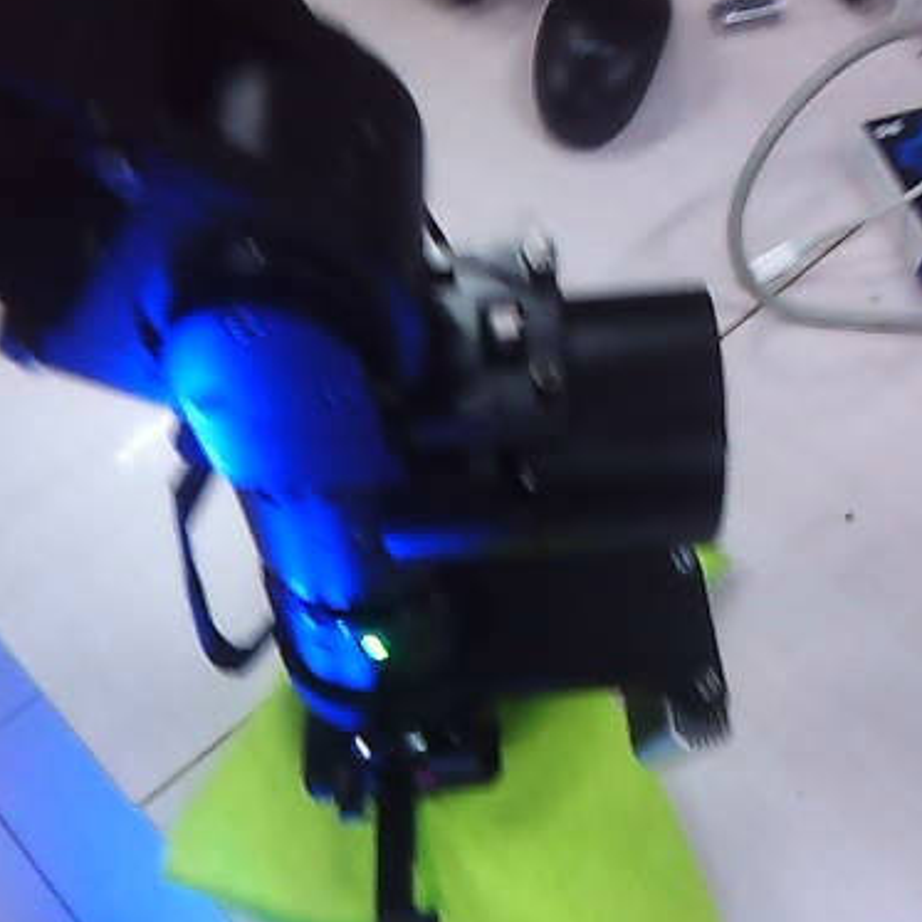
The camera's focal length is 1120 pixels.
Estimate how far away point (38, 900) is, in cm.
115.4
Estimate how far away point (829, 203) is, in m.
0.54
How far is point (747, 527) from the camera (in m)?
0.47
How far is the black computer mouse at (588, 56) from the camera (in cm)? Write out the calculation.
Real span ~ 5.7 cm
Edges: (537, 40), (650, 77)
Apparent span = sqrt((650 - 537)**2 + (77 - 40)**2) = 119 px
Depth = focal length * real span / apparent span = 1120 * 5.7 / 119 = 53.6 cm
